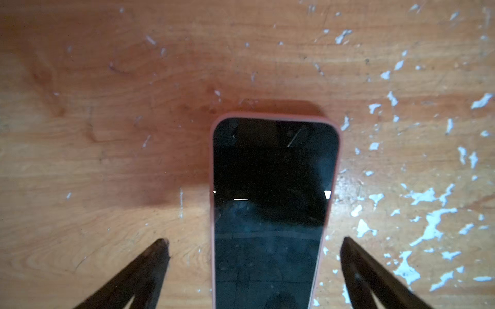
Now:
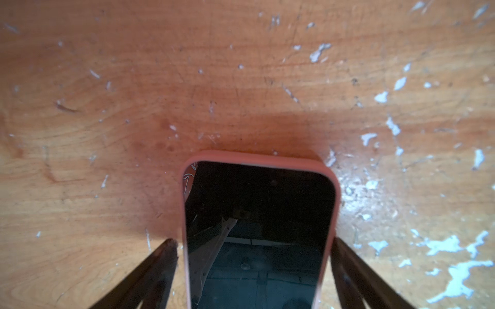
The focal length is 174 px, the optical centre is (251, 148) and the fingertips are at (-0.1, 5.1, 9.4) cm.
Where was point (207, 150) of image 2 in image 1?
[242, 111]
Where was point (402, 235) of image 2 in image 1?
[394, 189]
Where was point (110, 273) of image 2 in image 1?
[139, 233]
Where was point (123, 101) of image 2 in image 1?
[174, 66]
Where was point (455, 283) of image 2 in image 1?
[430, 228]
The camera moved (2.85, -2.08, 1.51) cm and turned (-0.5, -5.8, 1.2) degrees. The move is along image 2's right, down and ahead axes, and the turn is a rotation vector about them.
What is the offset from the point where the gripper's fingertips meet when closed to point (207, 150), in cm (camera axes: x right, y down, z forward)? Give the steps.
Same point in image 1: (242, 111)
Lens distortion: small
Corrected for the turn = (242, 111) rotated by (0.5, 5.8, -1.2) degrees = (259, 109)
Disparity in x = 259 − 207 = 52 px
Pixels from centre = 259 − 251 = 8 px
Depth = (focal length × move right − pixels from centre × move ahead) / disparity = (174 × 2.85 − 8 × 1.51) / 52 = (495.9 − 12.08) / 52 = 483.82 / 52 = 9.3 cm
Right of the camera = (x − centre x) × depth / focal length = (207 − 251) × 9.3 / 174 = -2.4 cm
Down from the camera = (y − centre y) × depth / focal length = (150 − 148) × 9.3 / 174 = 0.1 cm
Offset = (right, down, depth) − fingertips = (-2.4, 0.1, 9.3) − (-0.1, 5.1, 9.4) = (-2.3, -5.0, -0.1) cm
Between the fingers? no
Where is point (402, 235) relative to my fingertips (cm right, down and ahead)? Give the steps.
Same point in image 1: (394, 189)
Lens distortion: small
Corrected for the turn = (394, 189) rotated by (0.5, 5.8, -1.2) degrees = (427, 188)
Disparity in y = 188 − 235 = -47 px
Pixels from centre = 188 − 148 = 40 px
Depth = (focal length × move down − pixels from centre × move ahead) / disparity = (174 × (-2.08) − 40 × 1.51) / (-47) = (-361.92 − 60.4) / (-47) = -422.32 / (-47) = 9.0 cm
Right of the camera ≈ 7.8 cm
Down from the camera ≈ 4.2 cm
Offset = (right, down, depth) − fingertips = (7.8, 4.2, 9.0) − (-0.1, 5.1, 9.4) = (7.9, -0.9, -0.4) cm
Between the fingers? no
